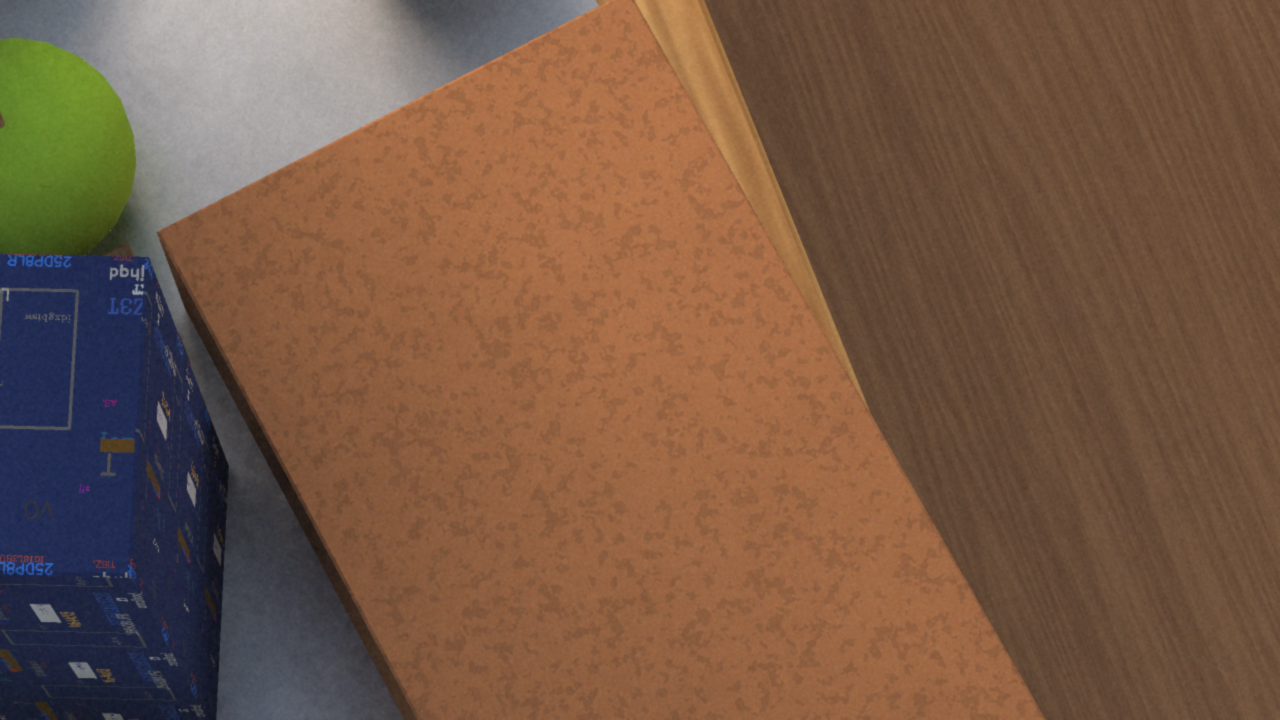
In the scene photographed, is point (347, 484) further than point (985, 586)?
No

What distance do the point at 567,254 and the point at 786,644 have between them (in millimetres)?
115

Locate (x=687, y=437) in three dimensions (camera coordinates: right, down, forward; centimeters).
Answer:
(1.2, 2.0, 110.1)

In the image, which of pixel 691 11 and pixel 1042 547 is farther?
pixel 1042 547

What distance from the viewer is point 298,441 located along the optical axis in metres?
1.101

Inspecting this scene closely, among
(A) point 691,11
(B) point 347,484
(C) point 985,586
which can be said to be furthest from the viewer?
(C) point 985,586

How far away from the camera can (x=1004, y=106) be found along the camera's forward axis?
212.5cm

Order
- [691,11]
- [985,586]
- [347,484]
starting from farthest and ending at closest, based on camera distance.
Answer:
[985,586] > [691,11] > [347,484]

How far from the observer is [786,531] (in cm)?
109.5

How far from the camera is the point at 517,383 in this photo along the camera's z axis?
1105mm

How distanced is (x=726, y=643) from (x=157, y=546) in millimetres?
157

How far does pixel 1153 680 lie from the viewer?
2052 millimetres

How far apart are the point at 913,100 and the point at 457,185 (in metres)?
1.026

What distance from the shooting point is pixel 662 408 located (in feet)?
3.619

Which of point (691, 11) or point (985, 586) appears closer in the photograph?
point (691, 11)

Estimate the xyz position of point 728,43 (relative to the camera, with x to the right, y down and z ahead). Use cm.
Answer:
(4.3, -15.5, 213.2)

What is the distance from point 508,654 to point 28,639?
0.124m

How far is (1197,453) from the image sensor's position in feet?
6.825

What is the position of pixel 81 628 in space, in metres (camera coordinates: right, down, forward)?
(-0.130, 0.063, 1.019)

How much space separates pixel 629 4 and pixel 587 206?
0.056 m

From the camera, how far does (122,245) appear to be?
1161mm

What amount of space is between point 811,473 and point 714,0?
1059 millimetres

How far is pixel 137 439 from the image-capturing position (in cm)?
96.9
